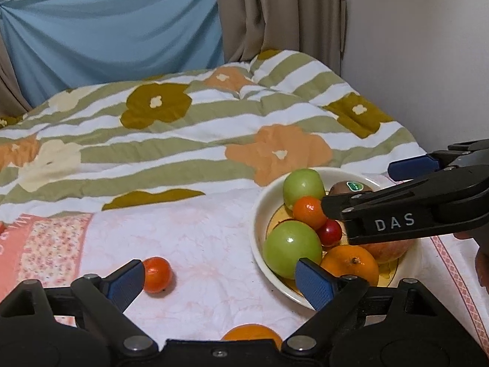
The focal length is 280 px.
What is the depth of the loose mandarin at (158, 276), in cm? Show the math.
Physical span ≈ 3.8 cm
Edges: (158, 256), (159, 293)
Span in pixels = √((159 - 158)² + (293 - 256)²) = 37 px
Distance = focal length · physical span / span in pixels = 280 · 3.8 / 37 = 28.8 cm
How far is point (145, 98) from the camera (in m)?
0.91
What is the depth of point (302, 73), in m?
0.96
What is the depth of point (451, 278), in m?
0.24
